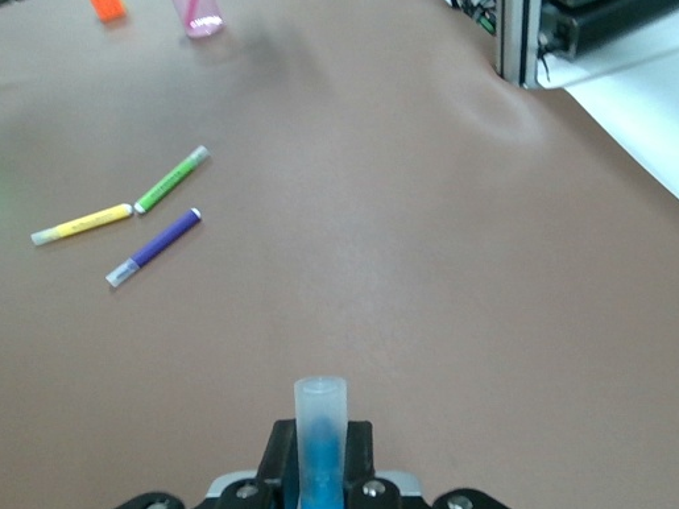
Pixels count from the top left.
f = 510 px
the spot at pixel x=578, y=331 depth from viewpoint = 423 mm.
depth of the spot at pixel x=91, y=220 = 660 mm.
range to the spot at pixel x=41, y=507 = 423 mm.
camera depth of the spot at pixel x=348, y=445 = 142 mm.
